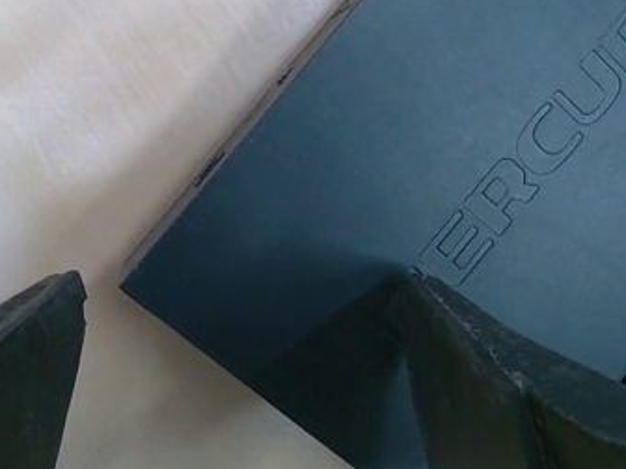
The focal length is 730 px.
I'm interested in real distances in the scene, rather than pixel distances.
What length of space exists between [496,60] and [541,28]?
1.2cm

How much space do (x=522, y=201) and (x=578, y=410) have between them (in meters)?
0.080

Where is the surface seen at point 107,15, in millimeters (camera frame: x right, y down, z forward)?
(-45, -47, 154)

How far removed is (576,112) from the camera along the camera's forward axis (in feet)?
0.511

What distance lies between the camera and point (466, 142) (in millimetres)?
151

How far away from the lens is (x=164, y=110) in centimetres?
16.0

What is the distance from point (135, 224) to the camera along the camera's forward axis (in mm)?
162

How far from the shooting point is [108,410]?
0.168 metres

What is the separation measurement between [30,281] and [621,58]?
0.137 m

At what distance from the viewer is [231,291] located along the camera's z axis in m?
0.146

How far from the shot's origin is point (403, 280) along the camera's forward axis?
0.503 feet

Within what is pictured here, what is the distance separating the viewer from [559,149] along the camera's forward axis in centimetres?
15.6

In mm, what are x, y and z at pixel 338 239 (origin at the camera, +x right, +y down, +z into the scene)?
(5, 1, 149)

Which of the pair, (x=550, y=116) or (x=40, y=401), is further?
(x=550, y=116)

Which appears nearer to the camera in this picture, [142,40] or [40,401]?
[40,401]

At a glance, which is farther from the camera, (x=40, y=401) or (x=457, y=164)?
(x=457, y=164)

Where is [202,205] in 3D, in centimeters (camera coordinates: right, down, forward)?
(-2.2, -0.6, 14.3)

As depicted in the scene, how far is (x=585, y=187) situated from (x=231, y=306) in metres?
0.080

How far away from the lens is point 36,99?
15.3cm

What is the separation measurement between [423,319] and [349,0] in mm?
70

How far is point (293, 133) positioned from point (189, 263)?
0.108ft
